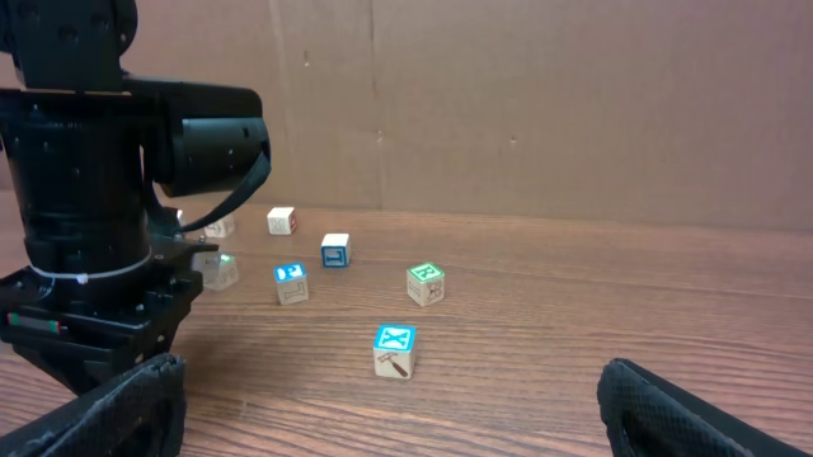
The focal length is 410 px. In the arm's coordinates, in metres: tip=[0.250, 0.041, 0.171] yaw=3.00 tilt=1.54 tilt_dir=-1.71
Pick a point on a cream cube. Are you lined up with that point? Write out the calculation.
Cream cube: at (394, 347)
Spot straight below the gripper: below the image
Offset right in the image ≈ -0.011 m
Offset up in the image ≈ 0.179 m
Image right, in the arm's axes = (cos(yaw), sin(yaw)) = (cos(3.00), sin(3.00)) = (-0.990, 0.141)
Image up, in the arm's axes = (-sin(yaw), cos(yaw)) = (-0.141, -0.990)
Move = offset right × image right + offset up × image up = -0.011 × (-0.990, 0.141) + 0.179 × (-0.141, -0.990) = (-0.014, -0.179) m
Target = tip + move = (0.250, 0.041) + (-0.014, -0.179) = (0.236, -0.138) m
Distance to move = √((-0.014)² + (-0.179)²) = 0.180 m
Lined up (within 0.02 m)? 0.180 ≥ 0.02, so no
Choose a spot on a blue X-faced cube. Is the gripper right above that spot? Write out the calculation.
Blue X-faced cube: at (337, 240)
Spot straight below the gripper: below the image
Offset right in the image ≈ -0.084 m
Offset up in the image ≈ 0.365 m
Image right, in the arm's axes = (cos(yaw), sin(yaw)) = (cos(3.00), sin(3.00)) = (-0.990, 0.141)
Image up, in the arm's axes = (-sin(yaw), cos(yaw)) = (-0.141, -0.990)
Move = offset right × image right + offset up × image up = -0.084 × (-0.990, 0.141) + 0.365 × (-0.141, -0.990) = (0.032, -0.373) m
Target = tip + move = (0.250, 0.041) + (0.032, -0.373) = (0.282, -0.332) m
Distance to move = √(0.032² + (-0.373)²) = 0.374 m
Lined up (within 0.02 m)? 0.374 ≥ 0.02, so no
